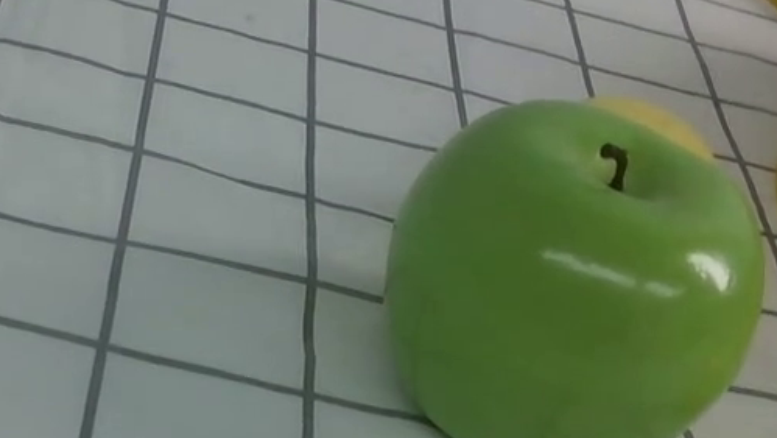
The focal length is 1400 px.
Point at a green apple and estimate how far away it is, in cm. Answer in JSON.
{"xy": [578, 282], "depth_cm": 28.5}
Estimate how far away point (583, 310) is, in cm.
28.6
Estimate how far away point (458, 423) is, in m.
0.32
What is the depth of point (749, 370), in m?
0.38
